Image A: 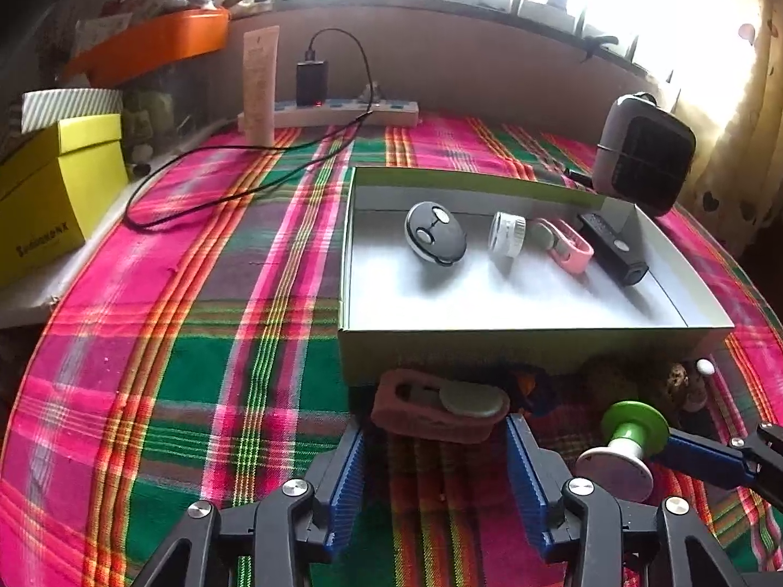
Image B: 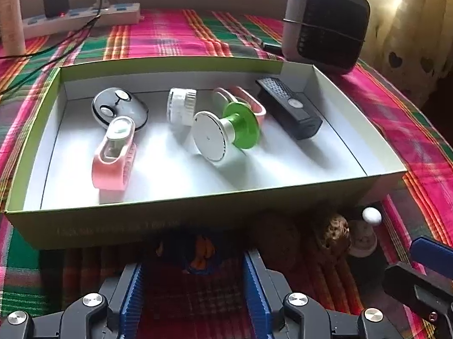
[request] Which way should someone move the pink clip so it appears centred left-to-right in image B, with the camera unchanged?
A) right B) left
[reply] A) right
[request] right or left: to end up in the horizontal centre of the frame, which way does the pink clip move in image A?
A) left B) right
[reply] A) left
